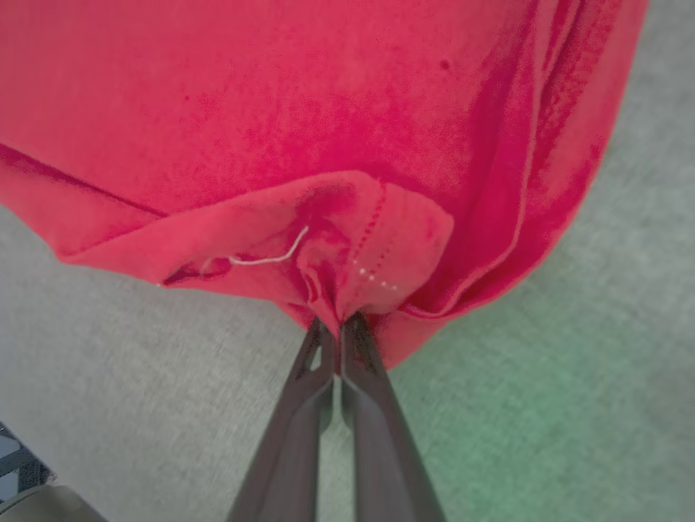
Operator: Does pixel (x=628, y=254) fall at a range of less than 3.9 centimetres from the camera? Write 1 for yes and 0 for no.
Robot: 0
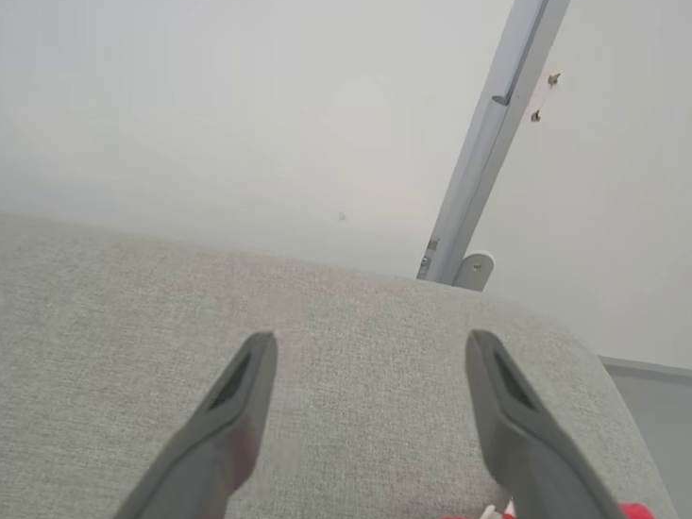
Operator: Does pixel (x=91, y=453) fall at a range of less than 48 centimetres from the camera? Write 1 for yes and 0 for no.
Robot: 1
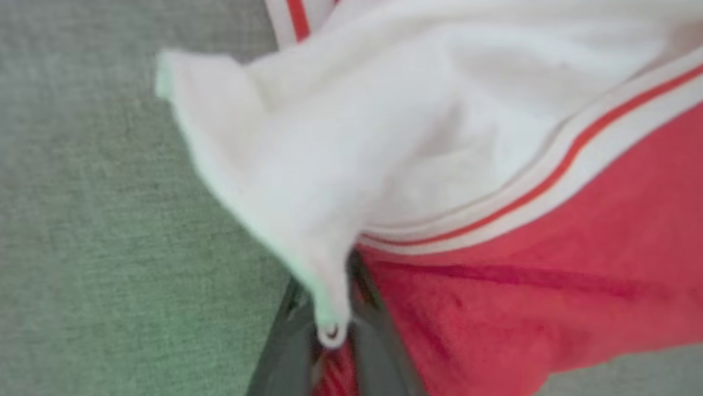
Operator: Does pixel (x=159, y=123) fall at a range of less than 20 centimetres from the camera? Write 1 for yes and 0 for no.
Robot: 1
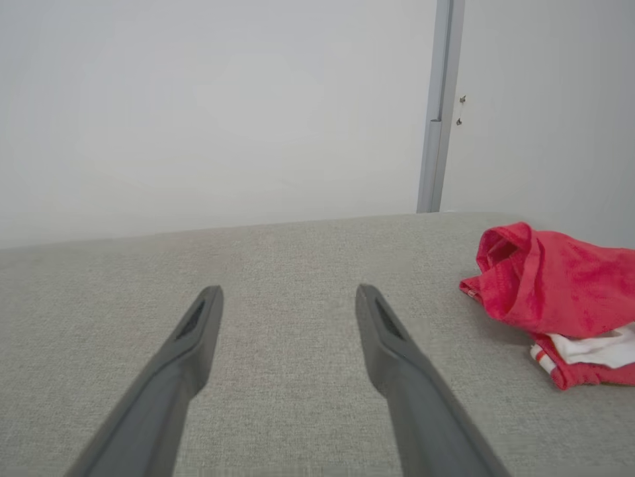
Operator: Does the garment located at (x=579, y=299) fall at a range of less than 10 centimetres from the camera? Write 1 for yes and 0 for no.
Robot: 0
